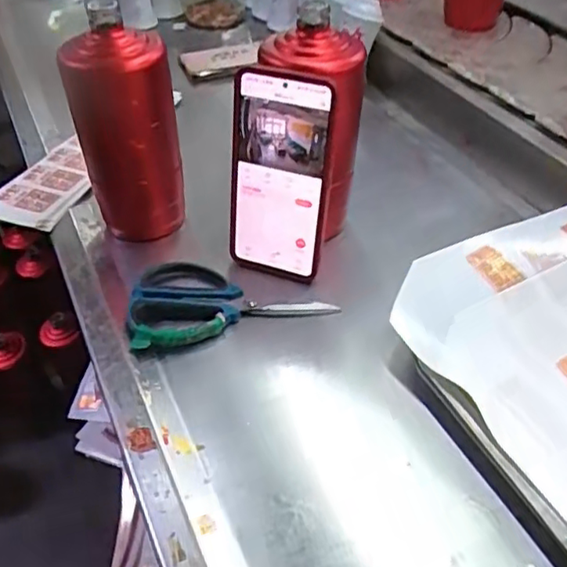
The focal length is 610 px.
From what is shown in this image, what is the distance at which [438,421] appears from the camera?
416mm

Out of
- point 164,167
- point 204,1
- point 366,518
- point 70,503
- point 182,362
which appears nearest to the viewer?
point 366,518

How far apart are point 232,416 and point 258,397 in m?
0.024

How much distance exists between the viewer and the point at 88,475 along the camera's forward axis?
96.4cm

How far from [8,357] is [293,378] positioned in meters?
0.741

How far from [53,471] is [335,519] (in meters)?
0.761

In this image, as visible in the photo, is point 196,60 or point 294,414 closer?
point 294,414

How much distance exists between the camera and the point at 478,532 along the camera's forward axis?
36.0 centimetres

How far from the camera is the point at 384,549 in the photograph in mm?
355

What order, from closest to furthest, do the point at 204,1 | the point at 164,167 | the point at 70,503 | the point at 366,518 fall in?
1. the point at 366,518
2. the point at 164,167
3. the point at 70,503
4. the point at 204,1

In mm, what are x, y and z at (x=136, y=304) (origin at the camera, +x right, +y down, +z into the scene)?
(-118, 17, 486)

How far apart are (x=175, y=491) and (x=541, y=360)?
0.907 feet

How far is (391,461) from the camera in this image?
399mm

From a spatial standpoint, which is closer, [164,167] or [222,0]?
[164,167]

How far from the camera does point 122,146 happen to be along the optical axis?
503 mm

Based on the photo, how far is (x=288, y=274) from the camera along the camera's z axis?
20.63 inches

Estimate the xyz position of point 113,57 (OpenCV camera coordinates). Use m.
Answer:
(-0.132, -0.175, 0.471)

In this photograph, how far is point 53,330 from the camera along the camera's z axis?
1035 millimetres

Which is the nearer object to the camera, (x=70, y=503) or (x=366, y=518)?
(x=366, y=518)

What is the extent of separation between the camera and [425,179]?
62.0 cm

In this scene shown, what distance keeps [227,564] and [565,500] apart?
20.7cm

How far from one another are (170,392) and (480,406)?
219mm

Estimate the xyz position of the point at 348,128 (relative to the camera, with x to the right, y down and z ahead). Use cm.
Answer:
(5.2, -12.3, 48.4)
